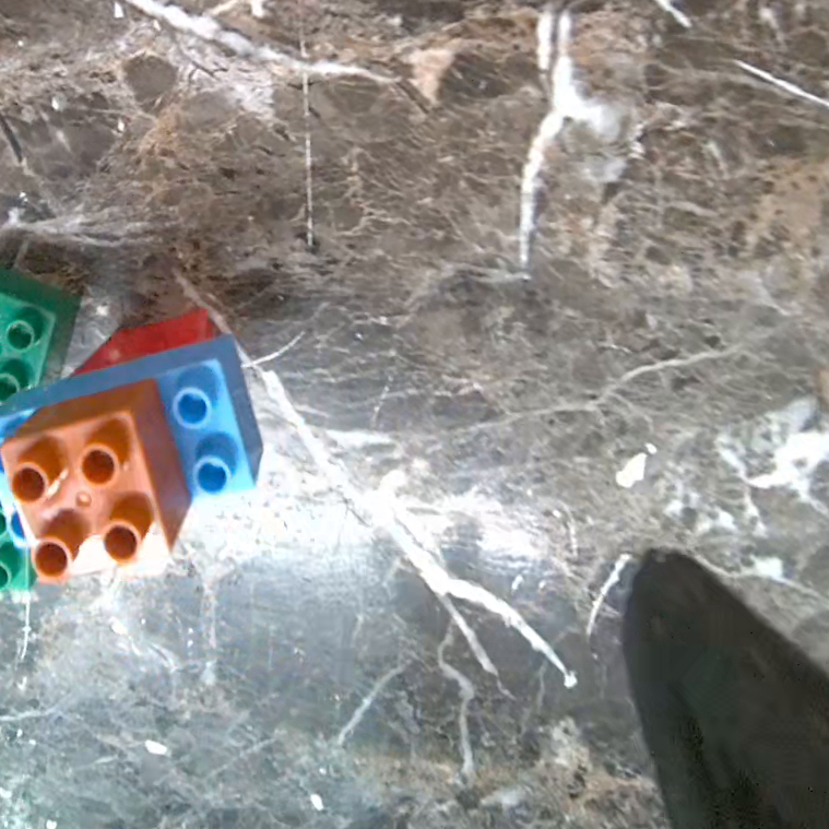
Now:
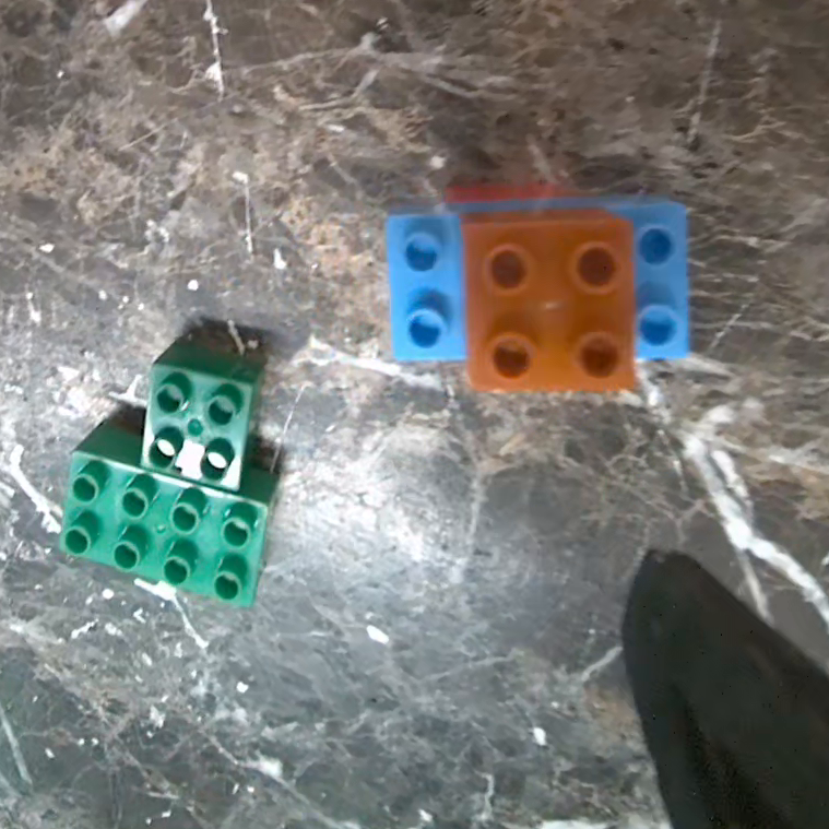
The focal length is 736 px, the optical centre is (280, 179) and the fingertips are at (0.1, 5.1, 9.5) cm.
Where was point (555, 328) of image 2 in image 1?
[82, 524]
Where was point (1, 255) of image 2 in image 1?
out of view
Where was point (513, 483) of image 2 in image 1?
[238, 582]
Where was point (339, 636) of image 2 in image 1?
[123, 757]
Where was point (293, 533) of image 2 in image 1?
[59, 676]
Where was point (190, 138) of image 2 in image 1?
out of view
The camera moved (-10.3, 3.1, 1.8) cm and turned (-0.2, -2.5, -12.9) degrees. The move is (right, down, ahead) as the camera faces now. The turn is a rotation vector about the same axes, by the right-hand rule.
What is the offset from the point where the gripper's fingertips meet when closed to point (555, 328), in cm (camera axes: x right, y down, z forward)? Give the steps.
In image 1: (82, 524)
Lens distortion: small
With the camera's turn undone = (82, 524) rotated by (0.2, 2.5, 12.9) degrees = (46, 468)
Shift in x = 46 − 555 = -509 px
Pixels from centre = 46 − 280 = -234 px
Depth = (focal length × move right − pixels from centre × move ahead) / shift = (736 × (-10.3) − (-234) × 1.8) / (-509) = (-7580.8 − (-421.2)) / (-509) = -7159.6 / (-509) = 14.1 cm
Right of the camera ≈ 5.3 cm
Down from the camera ≈ 2.7 cm
Offset = (right, down, depth) − fingertips = (5.3, 2.7, 14.1) − (0.1, 5.1, 9.5) = (5.2, -2.4, 4.6) cm
Between the fingers? no
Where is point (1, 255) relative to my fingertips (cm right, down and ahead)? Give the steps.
In image 1: out of view, so can't triangulate
Estimated depth ≈ 25.0 cm
Right of the camera ≈ -9.5 cm
Down from the camera ≈ 2.4 cm
Offset = (right, down, depth) − fingertips = (-9.5, 2.4, 25.0) − (0.1, 5.1, 9.5) = (-9.6, -2.7, 15.5) cm
Between the fingers? no
